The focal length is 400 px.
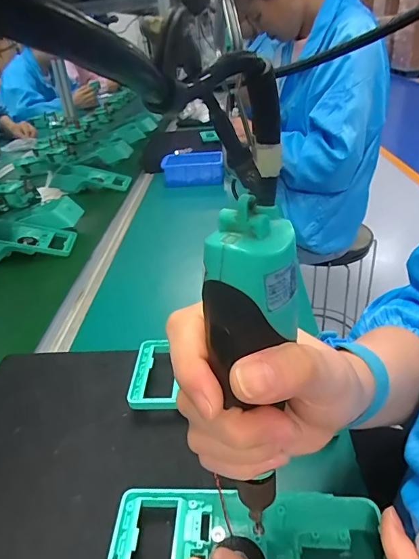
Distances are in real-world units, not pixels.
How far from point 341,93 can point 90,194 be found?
60.5 centimetres

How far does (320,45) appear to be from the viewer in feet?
2.947

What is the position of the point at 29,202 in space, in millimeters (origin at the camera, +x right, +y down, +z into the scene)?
(-418, -179, 937)

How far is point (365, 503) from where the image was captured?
0.272m

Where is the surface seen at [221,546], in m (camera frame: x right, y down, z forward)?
(0.008, 0.166, 0.254)

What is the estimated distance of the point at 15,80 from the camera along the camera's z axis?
1782 mm

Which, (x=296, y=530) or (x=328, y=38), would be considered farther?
(x=328, y=38)

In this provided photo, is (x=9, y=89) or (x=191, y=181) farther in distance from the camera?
(x=9, y=89)

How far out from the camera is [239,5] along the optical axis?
919mm

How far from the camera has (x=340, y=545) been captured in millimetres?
288

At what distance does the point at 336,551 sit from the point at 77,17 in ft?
6.021

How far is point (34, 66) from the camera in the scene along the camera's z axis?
185.1cm

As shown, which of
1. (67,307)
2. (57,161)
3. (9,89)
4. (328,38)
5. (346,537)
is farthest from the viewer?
(9,89)

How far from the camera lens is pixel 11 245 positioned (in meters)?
0.676

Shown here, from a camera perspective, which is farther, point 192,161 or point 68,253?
point 192,161

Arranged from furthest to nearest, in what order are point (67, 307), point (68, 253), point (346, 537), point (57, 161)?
point (57, 161) > point (68, 253) > point (67, 307) > point (346, 537)

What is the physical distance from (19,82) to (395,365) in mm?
2016

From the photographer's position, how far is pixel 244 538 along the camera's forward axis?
26.3 centimetres

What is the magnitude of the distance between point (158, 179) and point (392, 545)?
0.892 m

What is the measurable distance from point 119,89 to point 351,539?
2541mm

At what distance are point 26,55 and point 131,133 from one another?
895mm

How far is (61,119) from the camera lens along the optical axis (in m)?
1.677

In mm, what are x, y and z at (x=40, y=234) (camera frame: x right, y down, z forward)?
(-308, -82, 739)
